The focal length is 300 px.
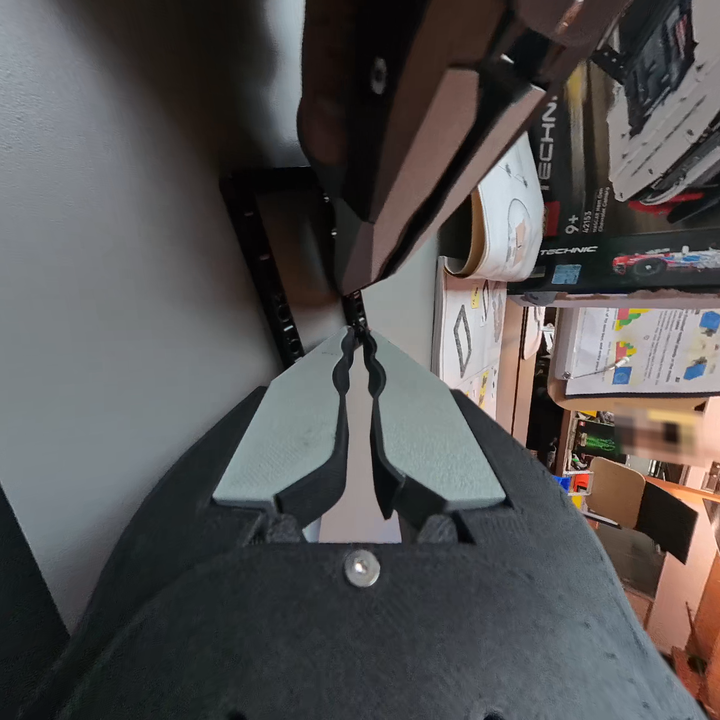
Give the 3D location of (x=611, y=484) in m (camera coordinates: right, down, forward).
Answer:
(1.368, 0.676, 1.643)

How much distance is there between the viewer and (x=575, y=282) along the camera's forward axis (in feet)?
1.176

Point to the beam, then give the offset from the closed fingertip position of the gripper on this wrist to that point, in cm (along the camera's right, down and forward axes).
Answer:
[355,311], offset (-0.2, -1.2, 1.2)

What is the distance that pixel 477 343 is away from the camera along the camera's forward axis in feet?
1.078

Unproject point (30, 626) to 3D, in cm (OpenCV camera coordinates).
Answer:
(-9.2, 7.5, 8.5)

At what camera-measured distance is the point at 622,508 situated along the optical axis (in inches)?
63.92

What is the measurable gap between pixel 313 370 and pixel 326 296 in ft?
0.206

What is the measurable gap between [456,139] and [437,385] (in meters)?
0.072

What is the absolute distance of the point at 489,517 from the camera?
0.061 m

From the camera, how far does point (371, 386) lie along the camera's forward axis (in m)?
0.113

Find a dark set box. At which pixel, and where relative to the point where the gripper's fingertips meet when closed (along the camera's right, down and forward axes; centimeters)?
(623, 156), offset (28.2, -20.4, 17.0)

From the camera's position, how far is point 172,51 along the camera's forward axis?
3.63 inches

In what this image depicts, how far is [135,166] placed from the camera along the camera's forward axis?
89 mm

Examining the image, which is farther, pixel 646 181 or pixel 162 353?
pixel 646 181

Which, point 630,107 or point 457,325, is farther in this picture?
point 630,107

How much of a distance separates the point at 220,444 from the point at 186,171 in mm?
90

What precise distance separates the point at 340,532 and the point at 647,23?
1.685 ft

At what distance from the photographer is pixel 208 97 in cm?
10.1
